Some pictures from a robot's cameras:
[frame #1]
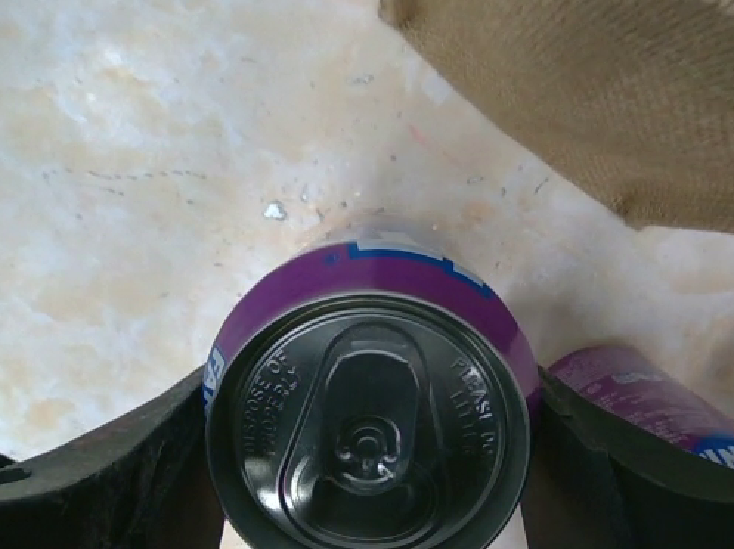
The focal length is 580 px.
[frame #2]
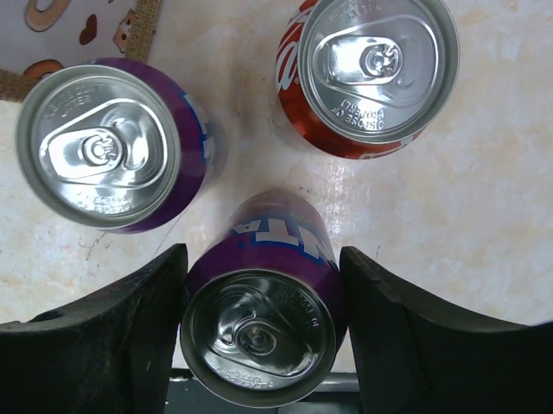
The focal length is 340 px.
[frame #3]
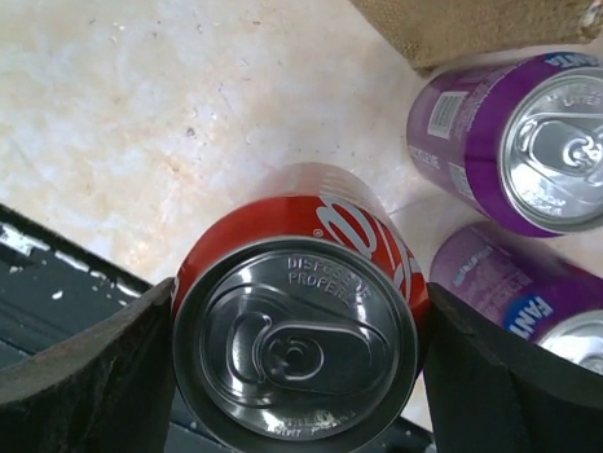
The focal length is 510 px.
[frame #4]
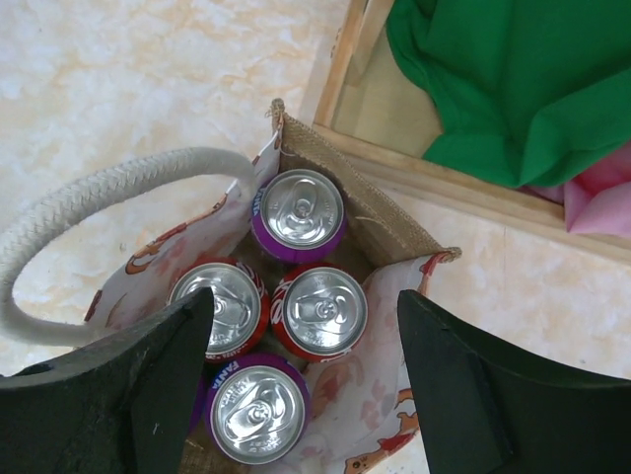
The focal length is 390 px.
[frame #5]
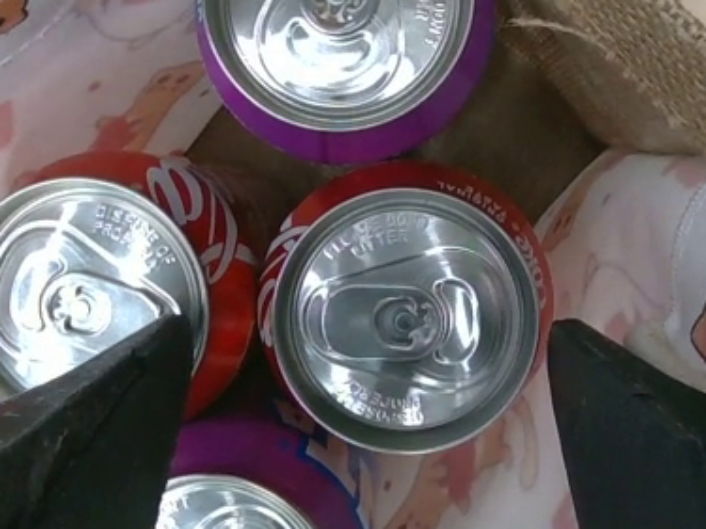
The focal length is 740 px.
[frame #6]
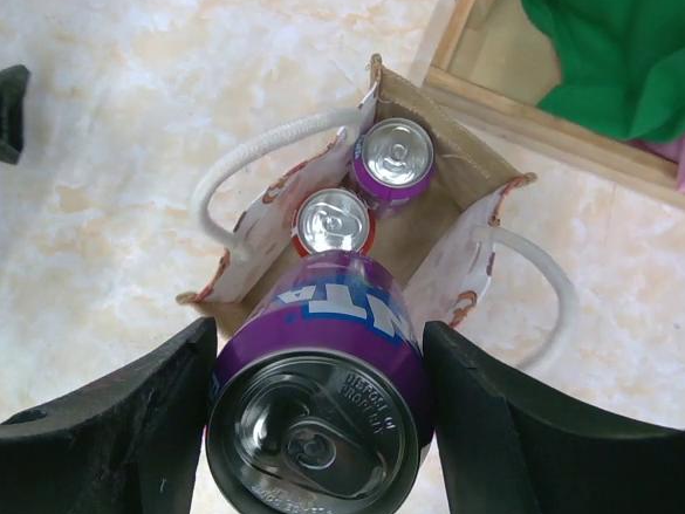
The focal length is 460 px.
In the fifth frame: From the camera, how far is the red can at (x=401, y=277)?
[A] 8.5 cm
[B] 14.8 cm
B
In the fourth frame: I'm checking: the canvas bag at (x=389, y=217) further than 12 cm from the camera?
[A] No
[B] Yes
B
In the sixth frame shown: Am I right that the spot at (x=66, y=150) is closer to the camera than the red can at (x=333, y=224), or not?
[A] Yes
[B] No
B
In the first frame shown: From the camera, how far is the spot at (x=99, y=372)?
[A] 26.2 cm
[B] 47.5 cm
A
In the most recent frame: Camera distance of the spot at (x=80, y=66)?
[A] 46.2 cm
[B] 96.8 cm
A
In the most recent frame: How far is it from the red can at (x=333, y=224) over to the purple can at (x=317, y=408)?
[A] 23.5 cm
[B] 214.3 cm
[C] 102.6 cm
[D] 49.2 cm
A
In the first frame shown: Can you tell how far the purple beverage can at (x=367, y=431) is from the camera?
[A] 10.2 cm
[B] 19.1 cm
A
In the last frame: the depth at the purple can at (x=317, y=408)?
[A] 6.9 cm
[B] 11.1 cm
B
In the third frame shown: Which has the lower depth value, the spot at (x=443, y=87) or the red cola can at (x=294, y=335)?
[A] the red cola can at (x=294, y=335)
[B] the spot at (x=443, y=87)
A
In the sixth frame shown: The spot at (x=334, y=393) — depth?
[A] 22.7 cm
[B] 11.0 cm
B
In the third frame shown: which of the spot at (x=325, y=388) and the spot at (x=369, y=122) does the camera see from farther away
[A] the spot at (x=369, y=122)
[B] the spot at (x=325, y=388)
A
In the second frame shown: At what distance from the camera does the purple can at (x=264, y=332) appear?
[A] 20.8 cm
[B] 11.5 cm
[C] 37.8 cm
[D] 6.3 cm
B
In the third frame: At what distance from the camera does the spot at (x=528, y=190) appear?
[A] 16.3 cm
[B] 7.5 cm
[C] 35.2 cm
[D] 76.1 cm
A
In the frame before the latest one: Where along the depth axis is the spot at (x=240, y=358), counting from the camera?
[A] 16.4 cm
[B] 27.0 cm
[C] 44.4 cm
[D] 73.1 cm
A
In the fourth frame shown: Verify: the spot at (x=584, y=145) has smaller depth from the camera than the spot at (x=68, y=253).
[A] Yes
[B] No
A
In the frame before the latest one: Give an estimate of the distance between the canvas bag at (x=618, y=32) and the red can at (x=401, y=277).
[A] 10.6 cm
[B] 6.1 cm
B
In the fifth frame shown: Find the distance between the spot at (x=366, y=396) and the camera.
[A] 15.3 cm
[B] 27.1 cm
A
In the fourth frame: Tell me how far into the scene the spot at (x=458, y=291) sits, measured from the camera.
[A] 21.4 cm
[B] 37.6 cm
B
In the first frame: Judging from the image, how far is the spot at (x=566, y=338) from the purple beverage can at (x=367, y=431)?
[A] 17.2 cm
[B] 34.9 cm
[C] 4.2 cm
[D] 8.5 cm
A
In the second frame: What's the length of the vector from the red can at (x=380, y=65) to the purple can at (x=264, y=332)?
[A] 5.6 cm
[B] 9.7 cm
B
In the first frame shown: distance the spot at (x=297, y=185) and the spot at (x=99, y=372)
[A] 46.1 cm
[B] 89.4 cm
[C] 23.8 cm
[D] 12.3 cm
D
